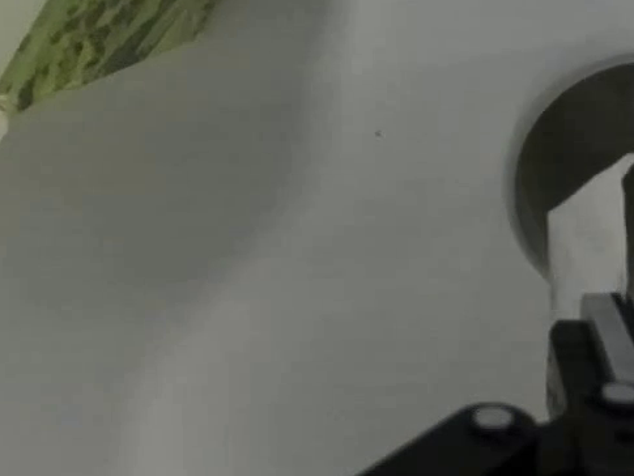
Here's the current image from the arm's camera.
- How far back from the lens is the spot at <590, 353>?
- 15.2 centimeters
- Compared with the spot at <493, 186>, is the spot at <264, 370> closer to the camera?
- no
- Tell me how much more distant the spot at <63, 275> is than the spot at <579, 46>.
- 8.5 centimeters
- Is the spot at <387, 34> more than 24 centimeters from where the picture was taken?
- yes
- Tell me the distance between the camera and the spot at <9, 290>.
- 42.0 centimeters
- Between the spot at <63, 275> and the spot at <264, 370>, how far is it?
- 9.0 centimeters
